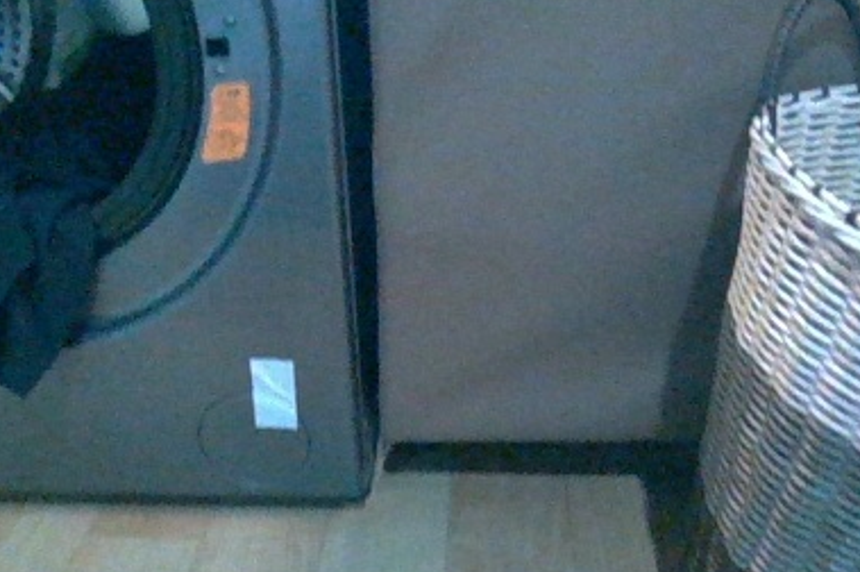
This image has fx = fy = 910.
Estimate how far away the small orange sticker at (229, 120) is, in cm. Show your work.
Real span: about 6.5 cm
Endpoints: (223, 162), (235, 81)
Apparent span = sqrt((235 - 223)^2 + (162 - 81)^2) = 82 px
Depth = focal length * real span / apparent span = 910 * 6.5 / 82 = 72.1 cm
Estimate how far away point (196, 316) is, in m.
0.798
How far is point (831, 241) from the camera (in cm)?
52.1
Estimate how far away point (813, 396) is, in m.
0.561
